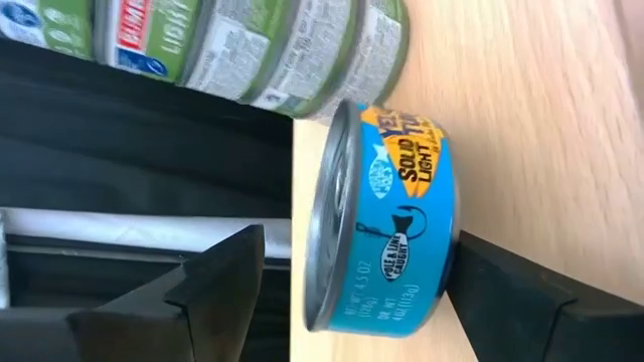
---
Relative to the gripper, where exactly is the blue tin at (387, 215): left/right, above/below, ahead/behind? 0.3in right, then 0.7in up, then 0.7in back
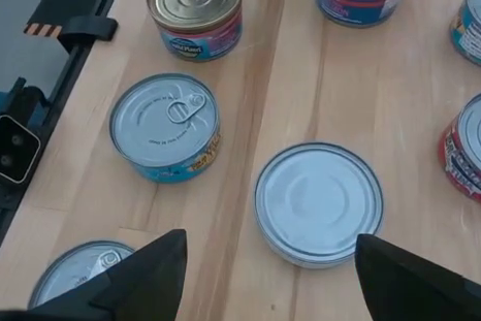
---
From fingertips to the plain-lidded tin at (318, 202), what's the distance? 4.8in
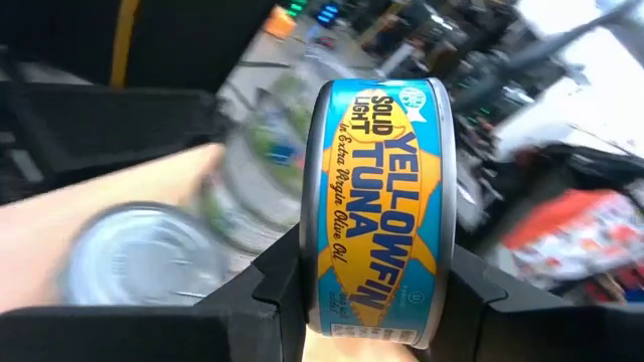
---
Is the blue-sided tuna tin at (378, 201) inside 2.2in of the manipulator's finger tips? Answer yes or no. yes
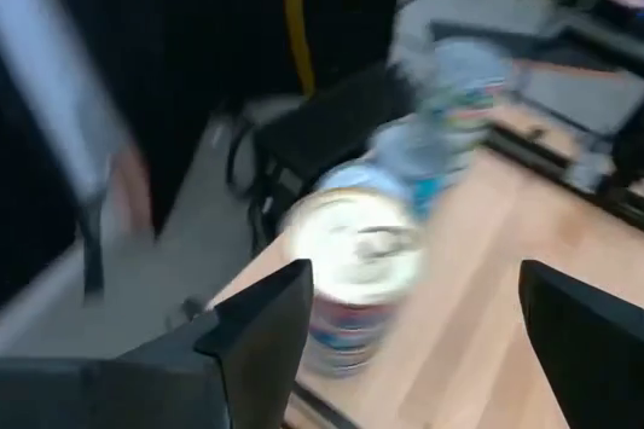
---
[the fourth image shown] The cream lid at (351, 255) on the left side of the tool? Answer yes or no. yes
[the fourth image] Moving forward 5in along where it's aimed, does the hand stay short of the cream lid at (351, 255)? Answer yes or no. yes
